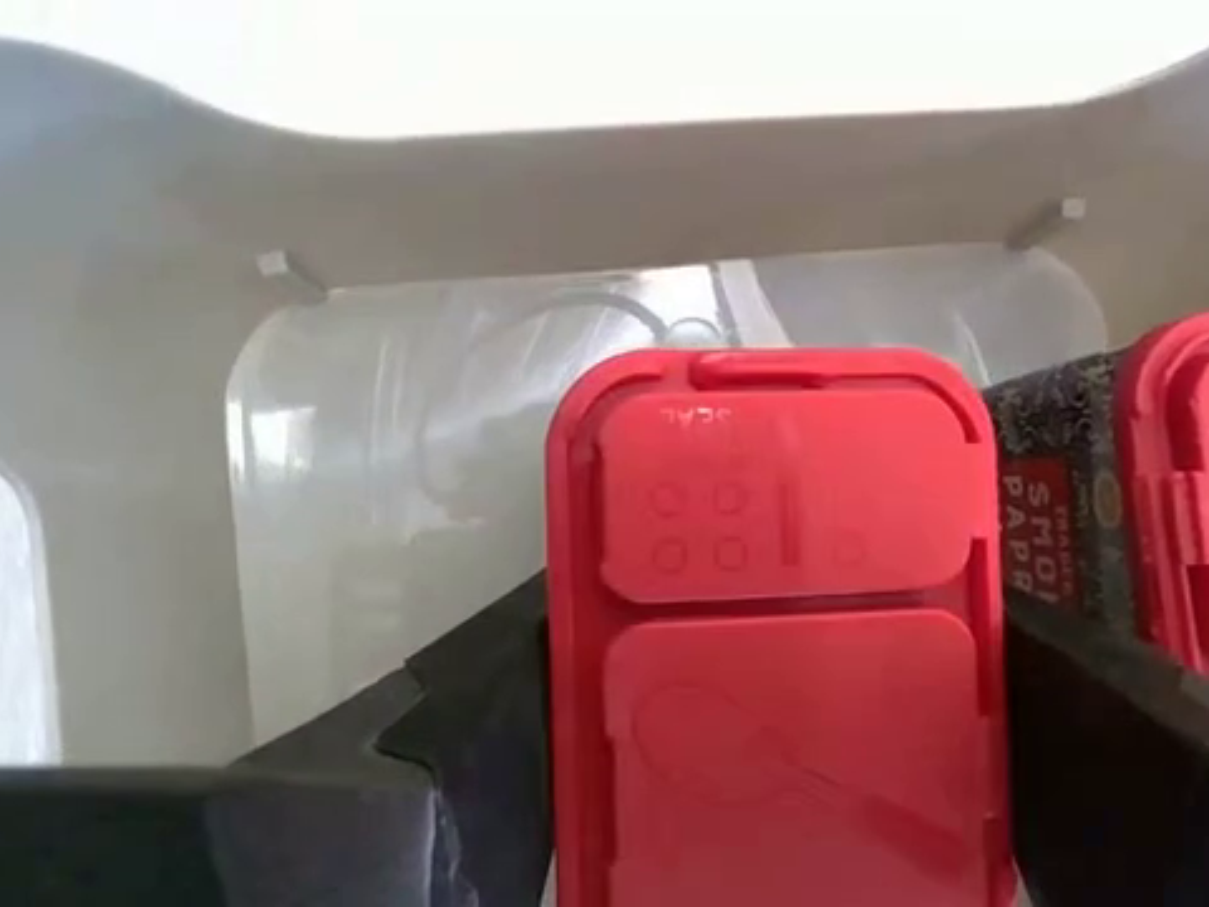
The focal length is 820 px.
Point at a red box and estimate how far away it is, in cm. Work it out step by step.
Pixel: (774, 661)
Edge pixels: (550, 633), (1001, 627)
Size in the image = √((1001 - 550)² + (633 - 627)²) = 451 px
True size ≈ 4.6 cm
Distance = focal length · true size / size in the image = 820 · 4.6 / 451 = 8.4 cm
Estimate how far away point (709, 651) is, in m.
0.08
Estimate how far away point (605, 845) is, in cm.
7.9
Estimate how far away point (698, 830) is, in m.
0.08
